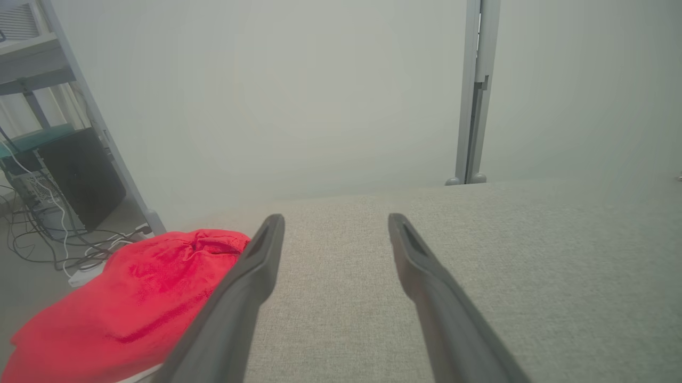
Please tell me the depth of pixel [114, 365] as seen from the camera. Tell me briefly.
=> Roughly 0.189 meters.
the depth at pixel [542, 364]? Answer in a sentence.
=> I'd estimate 0.172 meters.
Distance of pixel [284, 34] from the lens? Answer in a sentence.
=> The camera is 0.577 meters from pixel [284, 34].
Distance between pixel [531, 21] and pixel [114, 365] please
Answer in a sentence.
=> The distance is about 0.874 meters.
